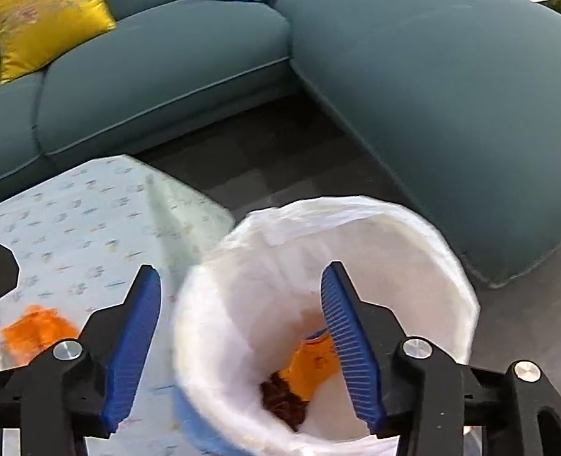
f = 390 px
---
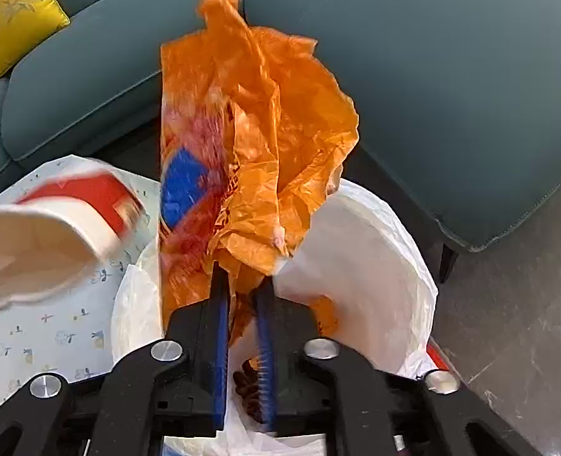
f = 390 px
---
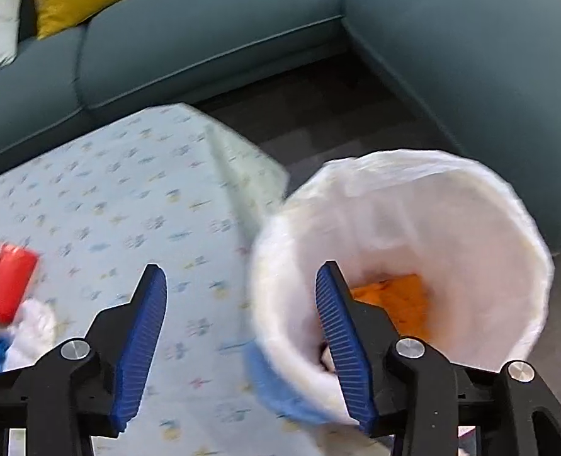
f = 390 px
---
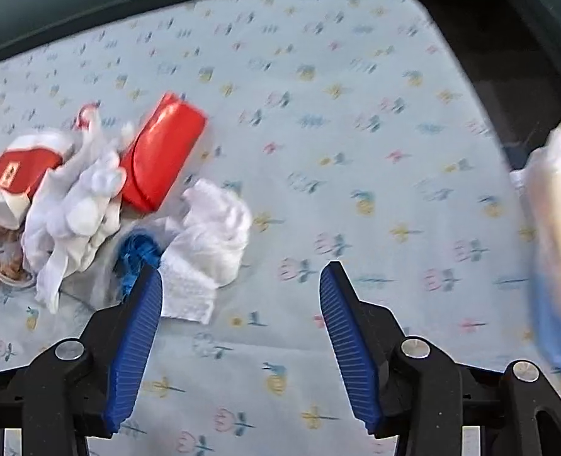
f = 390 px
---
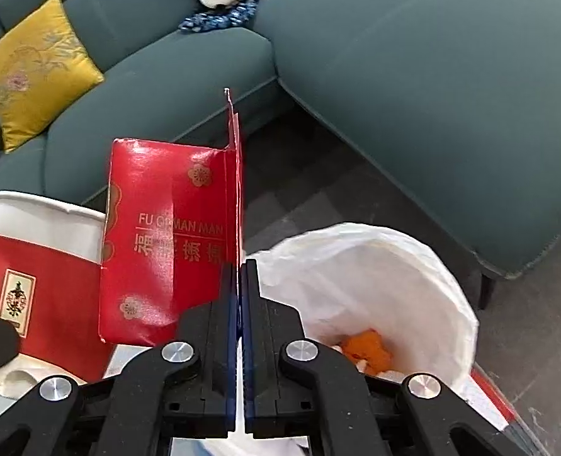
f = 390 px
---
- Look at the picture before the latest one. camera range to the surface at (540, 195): 24 cm
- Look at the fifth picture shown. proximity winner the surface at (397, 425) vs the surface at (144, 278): the surface at (397, 425)
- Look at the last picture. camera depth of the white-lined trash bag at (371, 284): 42 cm
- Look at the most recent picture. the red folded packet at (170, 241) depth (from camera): 14 cm
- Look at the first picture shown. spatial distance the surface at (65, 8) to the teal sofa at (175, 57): 48 cm
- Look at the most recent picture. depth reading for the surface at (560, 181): 44 cm
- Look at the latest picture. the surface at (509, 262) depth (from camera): 46 cm
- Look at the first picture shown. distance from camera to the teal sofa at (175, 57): 86 cm
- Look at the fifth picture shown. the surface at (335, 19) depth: 80 cm
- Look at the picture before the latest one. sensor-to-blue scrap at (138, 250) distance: 26 cm
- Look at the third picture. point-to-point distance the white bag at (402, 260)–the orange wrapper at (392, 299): 5 cm
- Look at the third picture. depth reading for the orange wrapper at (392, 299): 48 cm
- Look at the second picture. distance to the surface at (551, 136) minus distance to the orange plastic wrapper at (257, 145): 31 cm
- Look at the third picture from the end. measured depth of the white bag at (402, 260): 47 cm
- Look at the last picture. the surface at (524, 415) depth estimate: 57 cm
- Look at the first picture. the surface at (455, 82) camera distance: 59 cm
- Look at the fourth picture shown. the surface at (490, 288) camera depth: 24 cm
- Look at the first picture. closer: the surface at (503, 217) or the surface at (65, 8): the surface at (503, 217)
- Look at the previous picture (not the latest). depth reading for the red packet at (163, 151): 29 cm
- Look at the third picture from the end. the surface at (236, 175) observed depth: 56 cm
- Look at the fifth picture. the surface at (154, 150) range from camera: 15 cm
